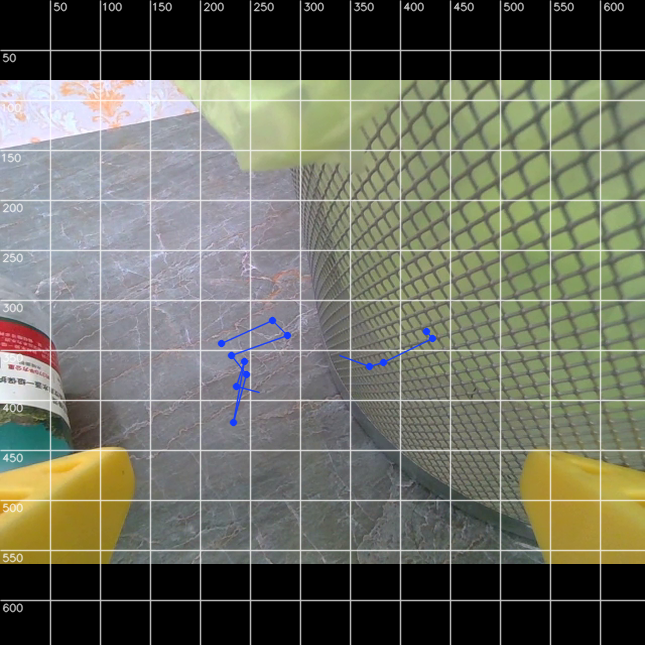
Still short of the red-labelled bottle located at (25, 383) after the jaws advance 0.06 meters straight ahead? No.
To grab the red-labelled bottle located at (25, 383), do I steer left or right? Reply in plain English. Left, judging by the image.
